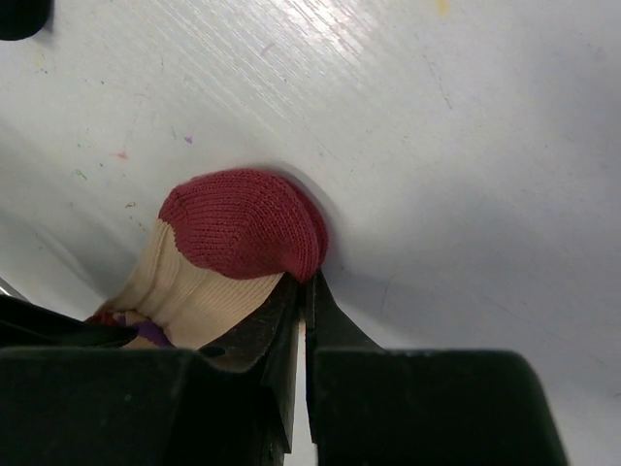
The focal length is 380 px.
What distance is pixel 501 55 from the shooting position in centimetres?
8.3

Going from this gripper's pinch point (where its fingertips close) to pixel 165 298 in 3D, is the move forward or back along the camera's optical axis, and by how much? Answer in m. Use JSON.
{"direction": "forward", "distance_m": 0.046}

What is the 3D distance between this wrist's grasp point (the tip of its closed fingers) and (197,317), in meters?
0.075

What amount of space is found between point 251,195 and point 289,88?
1.51 inches

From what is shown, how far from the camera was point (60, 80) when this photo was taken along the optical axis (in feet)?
0.491

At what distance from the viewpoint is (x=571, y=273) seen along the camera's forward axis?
0.336ft

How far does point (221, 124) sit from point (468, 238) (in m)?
0.086

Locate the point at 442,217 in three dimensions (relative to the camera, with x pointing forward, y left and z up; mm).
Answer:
(110, -36, 4)

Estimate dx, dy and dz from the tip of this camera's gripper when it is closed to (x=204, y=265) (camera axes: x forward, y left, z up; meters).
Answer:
(0.000, 0.039, 0.005)

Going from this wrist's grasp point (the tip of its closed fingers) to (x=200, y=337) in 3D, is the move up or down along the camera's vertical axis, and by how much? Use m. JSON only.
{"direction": "down", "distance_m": 0.038}

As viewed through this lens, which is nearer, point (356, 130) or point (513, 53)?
point (513, 53)

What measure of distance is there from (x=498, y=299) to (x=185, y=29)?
0.125m

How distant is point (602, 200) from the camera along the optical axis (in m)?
0.089

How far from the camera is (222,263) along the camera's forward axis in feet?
0.475

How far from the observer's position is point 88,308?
271 mm

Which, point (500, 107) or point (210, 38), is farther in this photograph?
point (210, 38)

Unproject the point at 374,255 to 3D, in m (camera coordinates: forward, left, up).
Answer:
(0.129, -0.019, -0.008)

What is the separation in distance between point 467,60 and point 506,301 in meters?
0.071

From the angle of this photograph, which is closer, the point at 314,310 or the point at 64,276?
the point at 314,310

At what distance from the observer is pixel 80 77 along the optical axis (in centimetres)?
14.4

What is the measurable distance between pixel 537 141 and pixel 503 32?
2.6 centimetres

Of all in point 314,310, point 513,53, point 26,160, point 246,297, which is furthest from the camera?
point 26,160

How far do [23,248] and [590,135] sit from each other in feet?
1.053

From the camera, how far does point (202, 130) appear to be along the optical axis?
13.2 centimetres

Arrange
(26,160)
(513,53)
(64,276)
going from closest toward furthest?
(513,53) < (26,160) < (64,276)

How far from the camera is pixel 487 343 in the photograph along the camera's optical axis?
0.128 m

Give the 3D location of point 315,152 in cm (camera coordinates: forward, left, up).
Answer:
(11.7, 0.1, 2.4)
